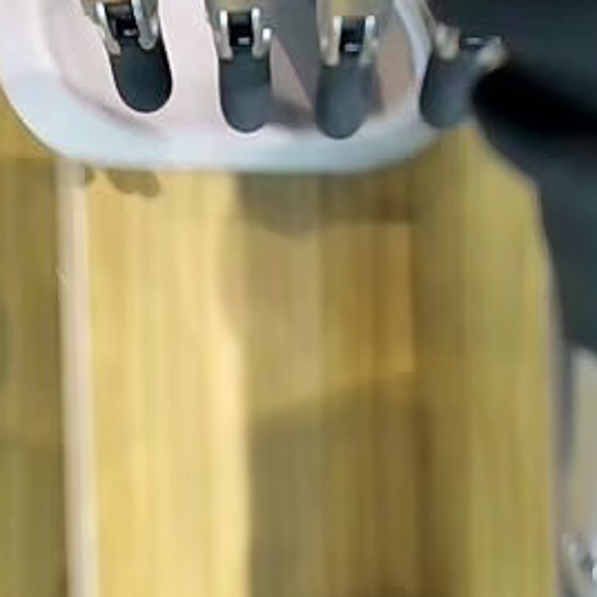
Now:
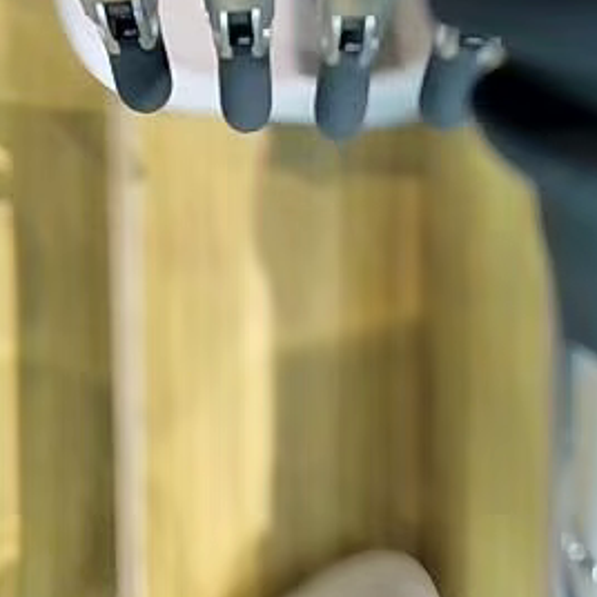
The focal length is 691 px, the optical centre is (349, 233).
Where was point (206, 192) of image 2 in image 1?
[168, 246]
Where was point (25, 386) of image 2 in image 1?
out of view
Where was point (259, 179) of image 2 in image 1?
[228, 232]
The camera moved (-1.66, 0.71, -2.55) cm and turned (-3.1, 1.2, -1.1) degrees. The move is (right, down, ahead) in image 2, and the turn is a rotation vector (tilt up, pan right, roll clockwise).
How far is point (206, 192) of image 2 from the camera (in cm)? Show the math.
In image 1: (168, 246)
Lens distortion: small
Without the rotation = (168, 246) rotated by (3.1, -1.2, 1.1) degrees = (152, 205)
Shift in x = 152 - 206 = -54 px
Pixels from centre = 152 - 349 = -197 px
Depth = (focal length × move right - pixels from centre × move ahead) / shift = (691 × (-1.66) - (-197) × (-2.55)) / (-54) = (-1147.06 - 502.35) / (-54) = -1649.41 / (-54) = 30.5 cm
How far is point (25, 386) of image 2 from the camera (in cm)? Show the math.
In image 1: out of view, so can't triangulate
Depth ≈ 42.1 cm
